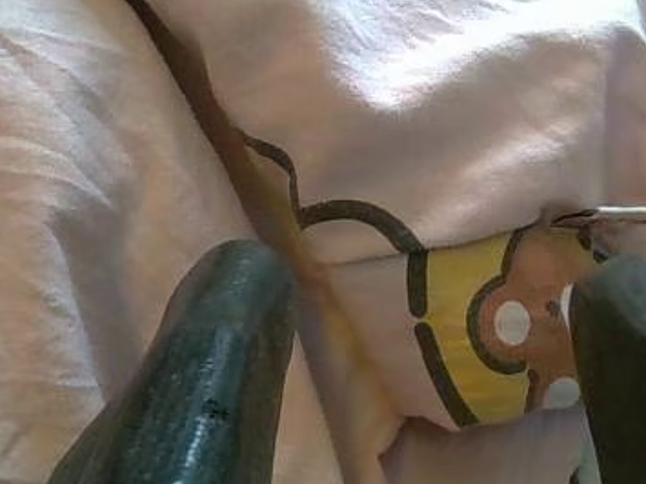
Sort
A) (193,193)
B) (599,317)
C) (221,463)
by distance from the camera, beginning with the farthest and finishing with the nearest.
(193,193)
(599,317)
(221,463)

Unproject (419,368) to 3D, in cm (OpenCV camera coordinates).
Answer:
(2.1, 2.8, 16.4)

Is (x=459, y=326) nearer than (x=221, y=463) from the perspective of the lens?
No

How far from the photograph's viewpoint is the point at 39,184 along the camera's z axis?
0.145m

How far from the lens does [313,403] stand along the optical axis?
164 millimetres

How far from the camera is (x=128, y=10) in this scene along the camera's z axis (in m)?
0.169

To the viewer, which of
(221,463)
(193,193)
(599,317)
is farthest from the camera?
(193,193)

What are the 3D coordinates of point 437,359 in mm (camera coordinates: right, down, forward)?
(25, 26, 162)

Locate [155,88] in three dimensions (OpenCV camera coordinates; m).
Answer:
(-0.036, -0.033, 0.161)

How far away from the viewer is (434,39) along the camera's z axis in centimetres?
16.7

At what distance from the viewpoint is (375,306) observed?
165 millimetres

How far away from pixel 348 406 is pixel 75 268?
2.61 inches

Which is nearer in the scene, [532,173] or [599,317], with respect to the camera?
[599,317]

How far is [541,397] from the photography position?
6.68 inches

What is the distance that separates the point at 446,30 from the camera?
170 mm

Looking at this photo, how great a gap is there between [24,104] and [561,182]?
0.116 meters

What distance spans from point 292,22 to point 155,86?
0.105 ft

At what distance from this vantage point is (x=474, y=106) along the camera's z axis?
16.3 centimetres

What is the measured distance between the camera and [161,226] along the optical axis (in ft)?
0.508

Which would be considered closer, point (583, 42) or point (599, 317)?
point (599, 317)

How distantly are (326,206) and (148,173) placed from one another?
0.123ft

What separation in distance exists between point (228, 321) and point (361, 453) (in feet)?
0.327
